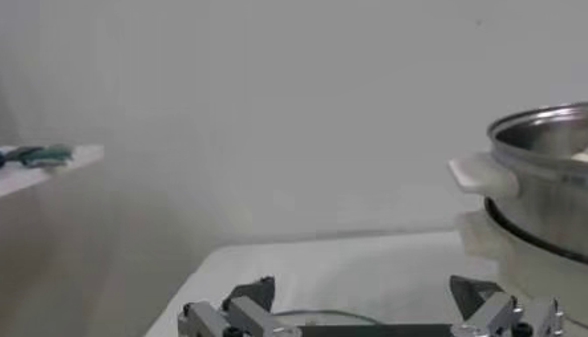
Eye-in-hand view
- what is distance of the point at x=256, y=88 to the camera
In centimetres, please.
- 71.8 cm.
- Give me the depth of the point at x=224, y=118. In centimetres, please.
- 74.0 cm.
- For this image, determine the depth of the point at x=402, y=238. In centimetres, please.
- 71.0 cm.
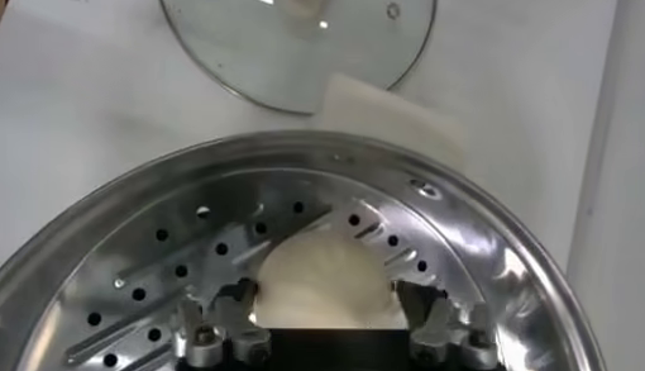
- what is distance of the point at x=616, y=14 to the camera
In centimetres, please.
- 50.0 cm.
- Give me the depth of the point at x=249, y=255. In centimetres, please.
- 24.9 cm.
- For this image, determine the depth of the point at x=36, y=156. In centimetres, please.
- 34.7 cm.
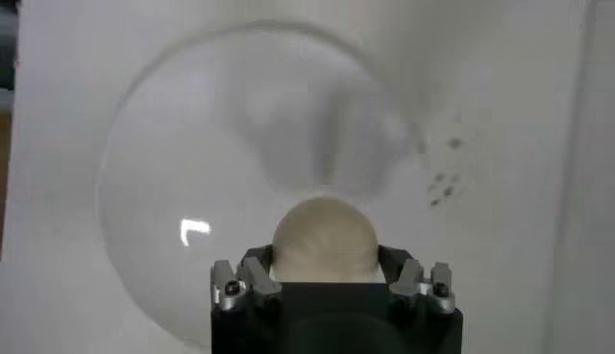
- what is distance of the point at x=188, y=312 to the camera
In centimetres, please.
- 31.1 cm.
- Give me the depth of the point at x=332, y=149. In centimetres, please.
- 33.3 cm.
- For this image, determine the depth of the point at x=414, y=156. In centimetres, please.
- 33.6 cm.
